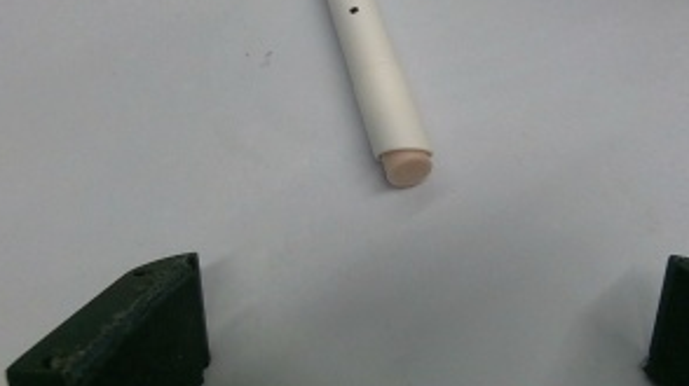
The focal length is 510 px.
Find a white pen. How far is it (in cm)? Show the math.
Pixel: (392, 122)
Endpoints: (352, 79), (398, 62)
Apparent size = √((398 − 352)² + (79 − 62)²) = 49 px
Real size ≈ 1.2 cm
Depth = focal length × real size / apparent size = 510 × 1.2 / 49 = 12.5 cm
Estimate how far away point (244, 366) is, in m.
0.101
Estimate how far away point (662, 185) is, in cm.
12.0
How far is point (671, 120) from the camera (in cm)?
12.9
